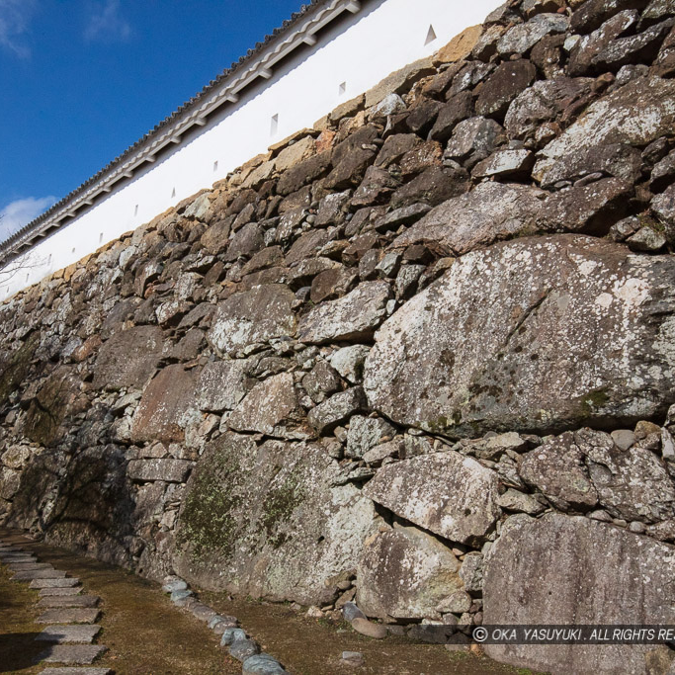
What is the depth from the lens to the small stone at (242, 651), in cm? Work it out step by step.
Opposite edges: (228, 650), (260, 650)
True size across the line of sight ≈ 17.1 cm
Size in pixels = 260 − 228 = 32 px
Focal length ≈ 590 px
Distance = focal length × true size / size in pixels = 590 × 17.1 / 32 = 315.3 cm
